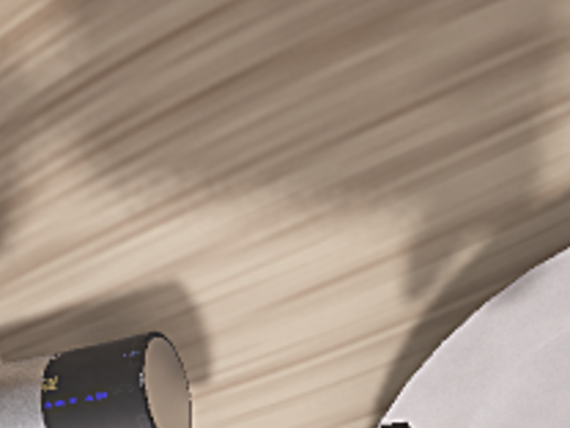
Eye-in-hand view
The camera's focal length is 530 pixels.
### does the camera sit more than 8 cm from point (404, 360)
yes

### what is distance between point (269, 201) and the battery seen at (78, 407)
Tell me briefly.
Roughly 6.8 cm.

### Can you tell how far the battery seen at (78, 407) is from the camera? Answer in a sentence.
The camera is 11.4 cm from the battery seen at (78, 407).

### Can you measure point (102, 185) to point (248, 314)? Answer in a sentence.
It comes to 5.1 cm.

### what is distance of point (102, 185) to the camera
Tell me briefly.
Approximately 12.6 cm.

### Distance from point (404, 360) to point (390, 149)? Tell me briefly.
Straight line: 6.0 cm.

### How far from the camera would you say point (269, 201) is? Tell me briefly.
Depth: 12.9 cm.

